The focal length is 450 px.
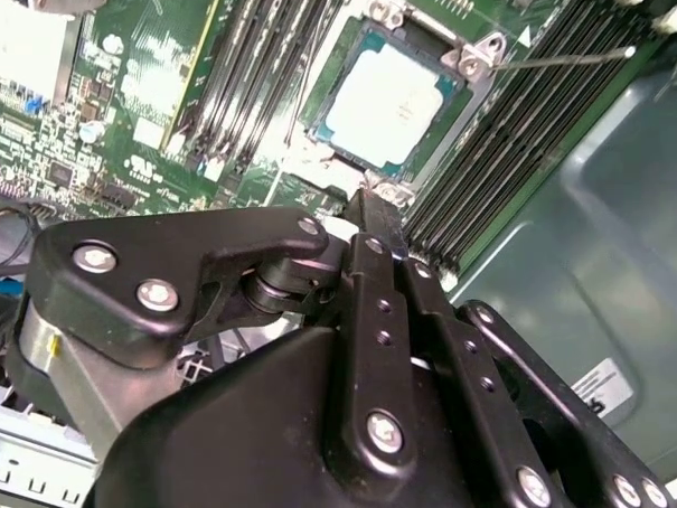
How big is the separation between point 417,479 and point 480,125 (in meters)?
0.180

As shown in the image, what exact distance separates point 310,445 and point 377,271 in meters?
0.052

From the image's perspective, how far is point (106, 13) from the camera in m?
0.189

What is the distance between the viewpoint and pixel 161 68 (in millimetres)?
201

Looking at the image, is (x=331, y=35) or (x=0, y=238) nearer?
(x=331, y=35)

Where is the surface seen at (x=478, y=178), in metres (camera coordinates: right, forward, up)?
(0.070, 0.223, 0.038)

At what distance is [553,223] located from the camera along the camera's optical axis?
0.208m

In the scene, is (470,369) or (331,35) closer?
(470,369)

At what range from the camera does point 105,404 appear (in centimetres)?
6.1

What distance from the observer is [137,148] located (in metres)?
0.223

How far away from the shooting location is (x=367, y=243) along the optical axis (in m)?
0.119

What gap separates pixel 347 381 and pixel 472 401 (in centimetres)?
2.5

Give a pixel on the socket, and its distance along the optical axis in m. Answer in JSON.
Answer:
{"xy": [469, 64], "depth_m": 0.193}

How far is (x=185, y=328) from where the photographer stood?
69mm

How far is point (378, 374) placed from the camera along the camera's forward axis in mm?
73

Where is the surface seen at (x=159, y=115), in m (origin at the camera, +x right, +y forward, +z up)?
(-0.087, 0.213, 0.067)

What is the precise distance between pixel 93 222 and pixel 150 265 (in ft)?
0.044

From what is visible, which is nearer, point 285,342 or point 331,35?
point 285,342
